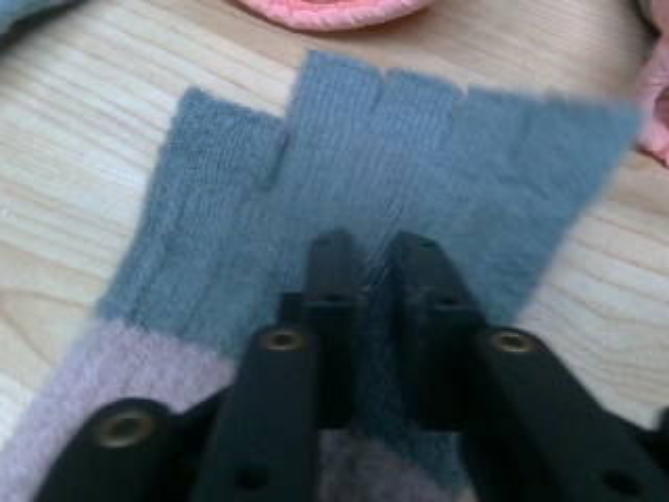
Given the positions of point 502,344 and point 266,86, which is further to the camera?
point 266,86

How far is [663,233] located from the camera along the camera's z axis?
5.34 inches

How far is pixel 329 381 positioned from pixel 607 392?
3.18 inches

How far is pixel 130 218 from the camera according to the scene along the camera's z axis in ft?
0.379

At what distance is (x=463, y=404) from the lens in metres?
0.076

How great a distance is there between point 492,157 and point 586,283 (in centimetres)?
4.4

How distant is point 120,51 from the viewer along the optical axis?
5.61 inches

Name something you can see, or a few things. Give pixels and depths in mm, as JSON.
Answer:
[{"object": "grey glove", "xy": [375, 157], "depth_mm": 118}]

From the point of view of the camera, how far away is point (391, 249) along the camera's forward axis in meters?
0.102

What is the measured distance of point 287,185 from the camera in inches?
4.35

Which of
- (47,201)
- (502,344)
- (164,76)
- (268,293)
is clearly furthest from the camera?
(164,76)

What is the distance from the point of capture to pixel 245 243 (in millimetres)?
100

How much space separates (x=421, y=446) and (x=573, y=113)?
9.5cm

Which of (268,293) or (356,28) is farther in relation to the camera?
(356,28)

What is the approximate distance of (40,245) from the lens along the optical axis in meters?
0.114

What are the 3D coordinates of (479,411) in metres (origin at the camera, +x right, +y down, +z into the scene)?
(0.021, 0.024, 0.068)

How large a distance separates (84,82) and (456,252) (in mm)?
120

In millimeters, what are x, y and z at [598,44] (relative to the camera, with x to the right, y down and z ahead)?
(97, -75, 167)
